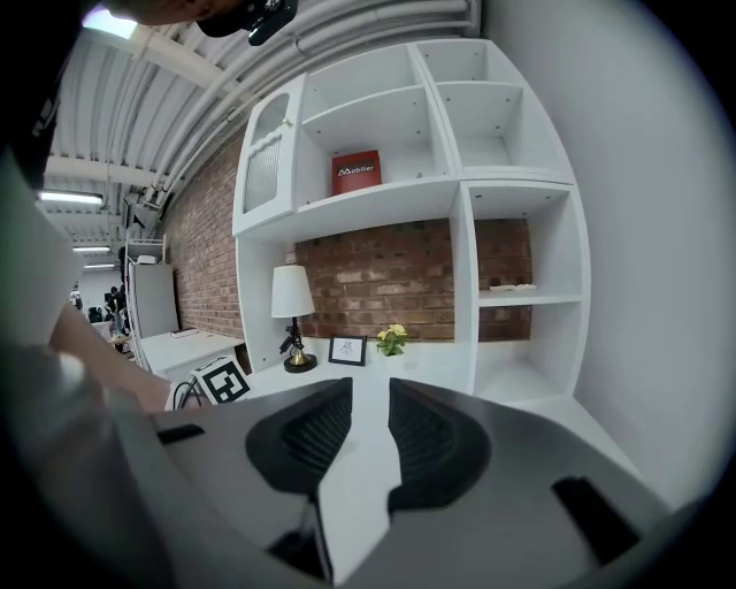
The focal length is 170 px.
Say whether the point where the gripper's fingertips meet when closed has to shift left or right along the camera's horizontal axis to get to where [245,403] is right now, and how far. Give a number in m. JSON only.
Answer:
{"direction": "left", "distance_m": 0.047}

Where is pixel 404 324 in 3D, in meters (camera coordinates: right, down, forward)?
(0.127, 0.125, 0.669)

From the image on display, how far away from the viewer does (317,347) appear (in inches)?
27.72

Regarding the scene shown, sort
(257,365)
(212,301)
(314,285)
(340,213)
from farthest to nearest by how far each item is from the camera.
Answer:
(212,301) > (314,285) > (257,365) > (340,213)

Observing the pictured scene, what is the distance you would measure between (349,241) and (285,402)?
70.1 cm

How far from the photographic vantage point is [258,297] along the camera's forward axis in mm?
595

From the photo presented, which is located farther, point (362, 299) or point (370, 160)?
point (362, 299)

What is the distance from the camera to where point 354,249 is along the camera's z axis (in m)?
0.705

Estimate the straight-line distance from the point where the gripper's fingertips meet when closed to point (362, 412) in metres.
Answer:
0.351

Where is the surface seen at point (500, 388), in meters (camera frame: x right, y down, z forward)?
(0.338, 0.250, 0.361)

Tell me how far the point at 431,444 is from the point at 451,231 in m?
0.556

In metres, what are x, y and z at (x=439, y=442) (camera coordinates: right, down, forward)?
(0.029, 0.063, 0.057)

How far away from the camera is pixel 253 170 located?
46.1cm

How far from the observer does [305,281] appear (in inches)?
23.54

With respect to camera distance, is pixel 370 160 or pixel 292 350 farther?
pixel 292 350

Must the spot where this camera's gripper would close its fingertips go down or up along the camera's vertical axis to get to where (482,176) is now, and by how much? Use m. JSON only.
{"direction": "up", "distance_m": 0.293}

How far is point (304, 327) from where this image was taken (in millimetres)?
828

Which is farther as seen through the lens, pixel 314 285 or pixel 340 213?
pixel 314 285

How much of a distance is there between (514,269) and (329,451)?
0.724 meters

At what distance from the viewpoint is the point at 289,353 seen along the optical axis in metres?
0.715

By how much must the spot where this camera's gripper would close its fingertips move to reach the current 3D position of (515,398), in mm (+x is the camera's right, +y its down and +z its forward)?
(352, 200, 201)

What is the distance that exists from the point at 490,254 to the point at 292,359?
2.734 feet

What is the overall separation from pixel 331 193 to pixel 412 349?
63.3cm

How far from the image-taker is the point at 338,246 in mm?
728

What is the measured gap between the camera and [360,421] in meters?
0.338

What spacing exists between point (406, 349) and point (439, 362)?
0.126 metres

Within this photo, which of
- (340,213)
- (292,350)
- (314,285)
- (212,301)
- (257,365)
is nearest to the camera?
(340,213)
